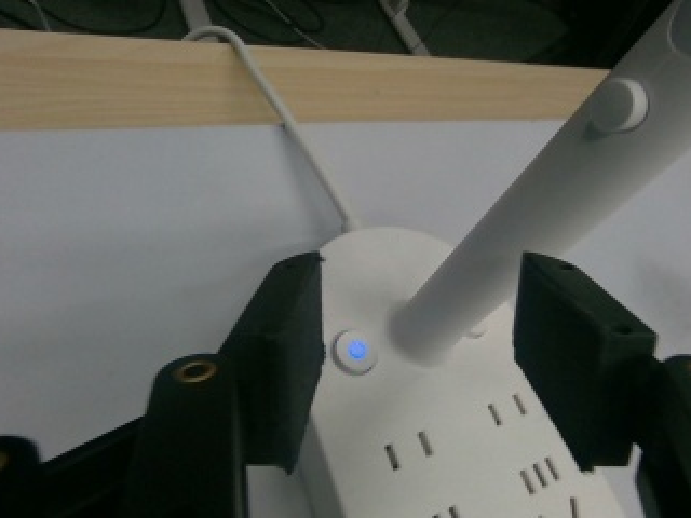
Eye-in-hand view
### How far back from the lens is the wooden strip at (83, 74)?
It's roughly 26.1 cm from the lens.

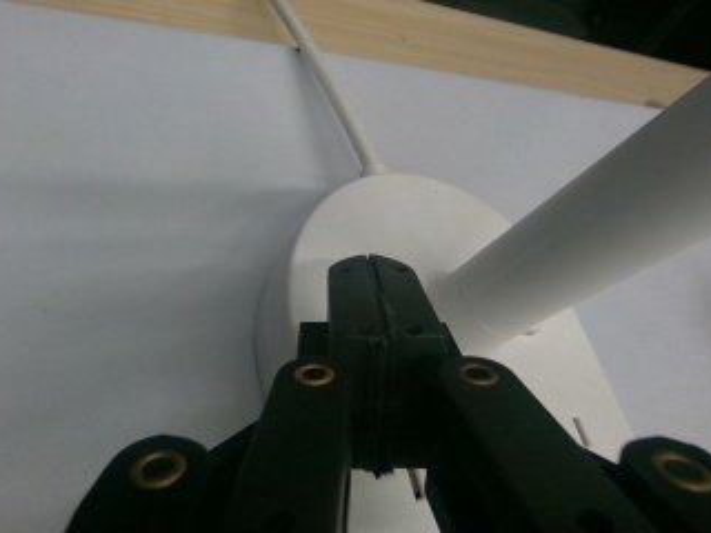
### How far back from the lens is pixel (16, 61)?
It's roughly 14.6 cm from the lens.

